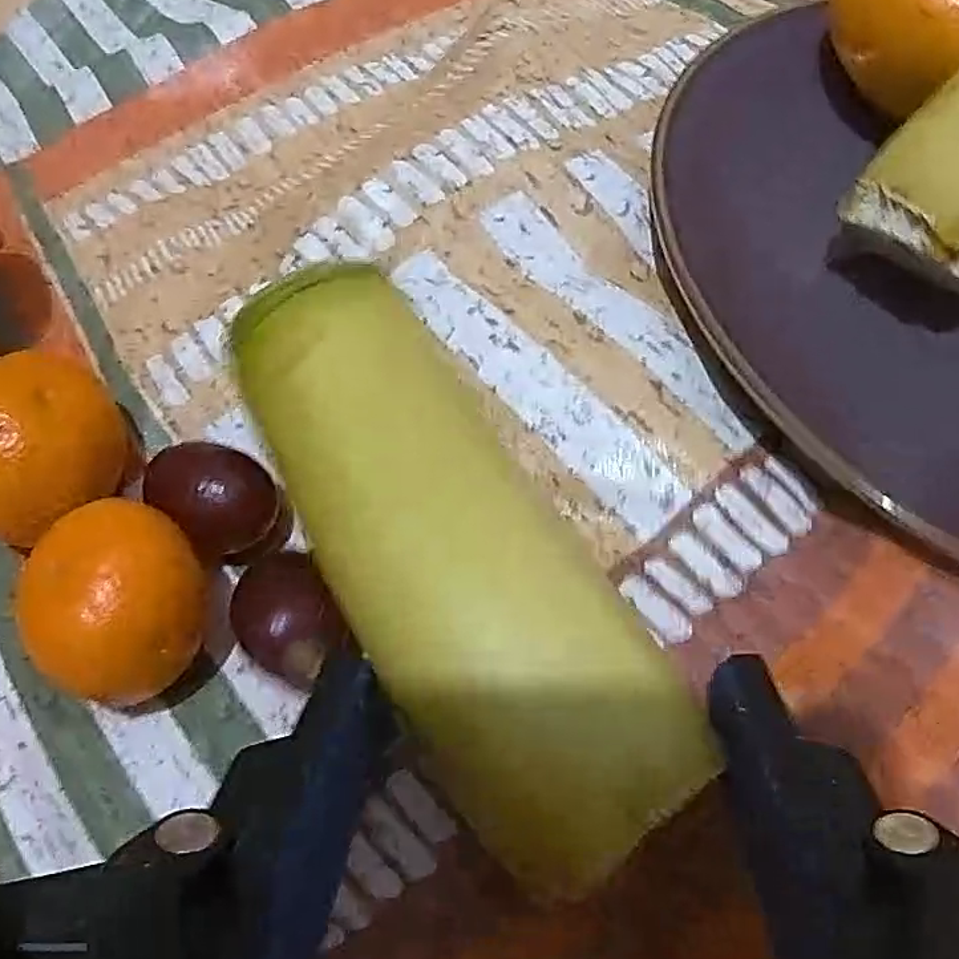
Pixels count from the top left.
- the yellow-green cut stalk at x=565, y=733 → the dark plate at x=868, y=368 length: 0.101 m
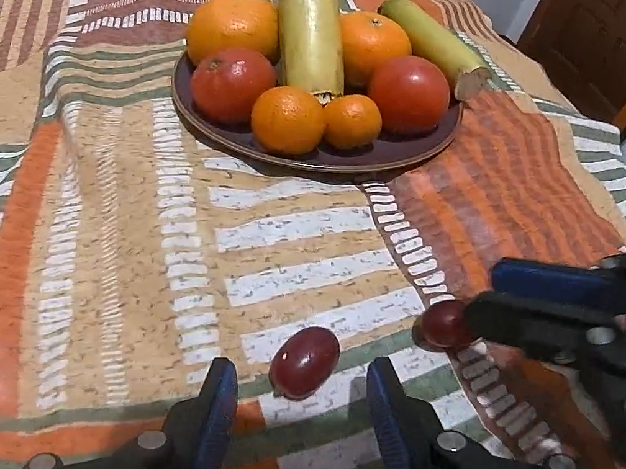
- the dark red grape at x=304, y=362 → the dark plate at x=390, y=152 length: 0.135 m
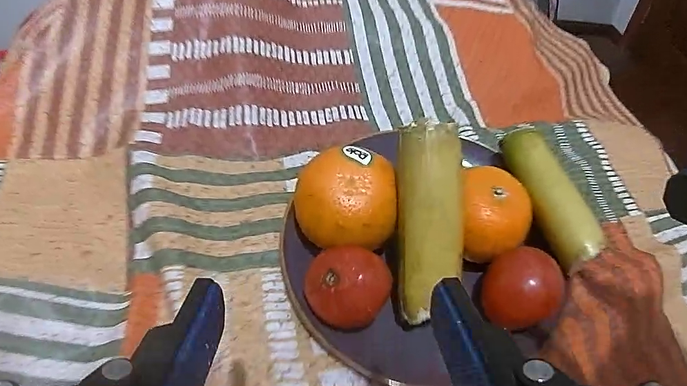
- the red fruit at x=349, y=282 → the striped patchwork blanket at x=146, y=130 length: 0.206 m
